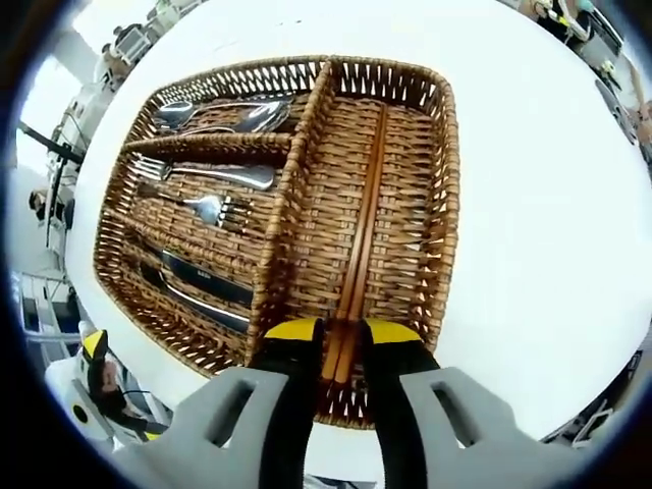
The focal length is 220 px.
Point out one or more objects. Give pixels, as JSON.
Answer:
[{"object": "wicker tray", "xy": [444, 194]}]

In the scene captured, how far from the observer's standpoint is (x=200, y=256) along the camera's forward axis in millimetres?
115

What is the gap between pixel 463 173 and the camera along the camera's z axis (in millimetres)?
157

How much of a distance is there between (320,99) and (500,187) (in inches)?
6.66

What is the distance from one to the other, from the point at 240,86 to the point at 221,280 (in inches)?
7.51

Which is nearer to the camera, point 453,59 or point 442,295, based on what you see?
point 442,295

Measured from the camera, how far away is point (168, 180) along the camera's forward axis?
6.93 inches

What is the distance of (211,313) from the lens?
14.8cm

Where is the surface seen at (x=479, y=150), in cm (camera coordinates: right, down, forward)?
(13.0, -7.1, 16.0)

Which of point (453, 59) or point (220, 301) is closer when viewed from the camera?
point (220, 301)

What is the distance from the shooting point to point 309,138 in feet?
0.440

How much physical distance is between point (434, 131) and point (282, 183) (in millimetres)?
125

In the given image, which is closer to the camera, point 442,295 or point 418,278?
point 442,295

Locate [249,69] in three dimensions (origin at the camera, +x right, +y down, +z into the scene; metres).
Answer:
(-0.083, -0.145, 0.148)

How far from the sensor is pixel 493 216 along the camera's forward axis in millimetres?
149

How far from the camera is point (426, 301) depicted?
11.2cm

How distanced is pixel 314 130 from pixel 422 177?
0.288 ft

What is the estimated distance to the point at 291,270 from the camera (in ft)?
0.481
